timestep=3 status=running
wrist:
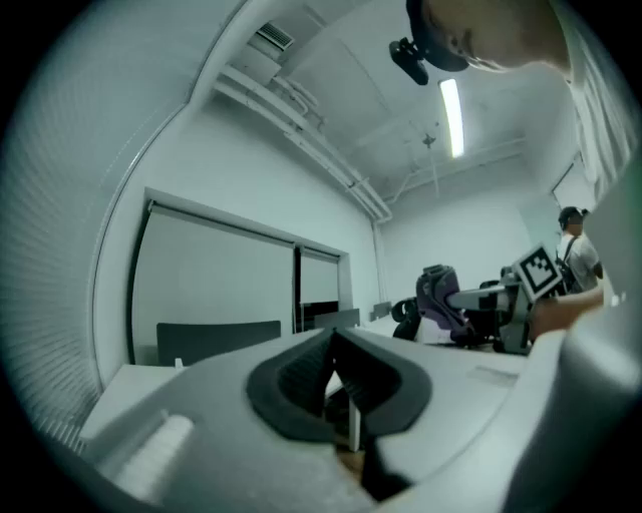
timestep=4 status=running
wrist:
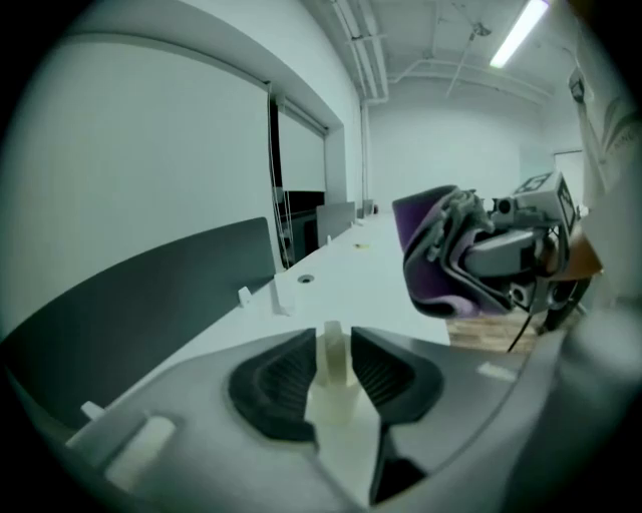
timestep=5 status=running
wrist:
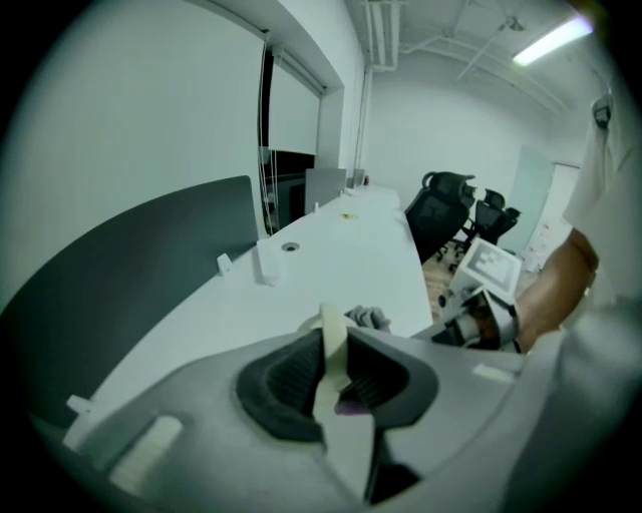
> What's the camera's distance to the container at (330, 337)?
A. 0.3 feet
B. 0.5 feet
A. 0.3 feet
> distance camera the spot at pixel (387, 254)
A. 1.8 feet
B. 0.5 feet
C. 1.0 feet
A. 1.8 feet
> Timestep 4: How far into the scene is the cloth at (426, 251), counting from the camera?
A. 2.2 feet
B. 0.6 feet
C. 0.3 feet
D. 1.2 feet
C. 0.3 feet
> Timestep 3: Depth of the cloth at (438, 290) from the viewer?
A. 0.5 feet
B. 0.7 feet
B. 0.7 feet
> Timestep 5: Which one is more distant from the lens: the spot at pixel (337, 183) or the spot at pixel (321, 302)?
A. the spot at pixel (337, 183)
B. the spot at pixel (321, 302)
A. the spot at pixel (337, 183)
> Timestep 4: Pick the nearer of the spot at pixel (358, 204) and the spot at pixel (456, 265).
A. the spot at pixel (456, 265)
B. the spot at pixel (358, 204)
A. the spot at pixel (456, 265)
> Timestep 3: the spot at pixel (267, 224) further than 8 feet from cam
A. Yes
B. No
B. No
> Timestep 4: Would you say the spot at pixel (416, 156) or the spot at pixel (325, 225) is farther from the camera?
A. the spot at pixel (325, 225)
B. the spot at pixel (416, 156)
B. the spot at pixel (416, 156)
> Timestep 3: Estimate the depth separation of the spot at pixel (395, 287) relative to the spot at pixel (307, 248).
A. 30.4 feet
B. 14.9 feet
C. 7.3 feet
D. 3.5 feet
D. 3.5 feet
